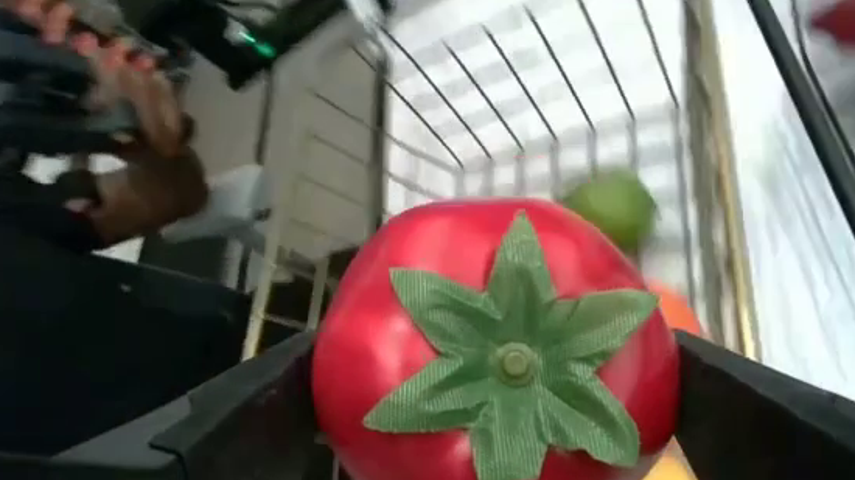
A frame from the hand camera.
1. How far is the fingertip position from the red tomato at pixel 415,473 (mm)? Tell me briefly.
36 millimeters.
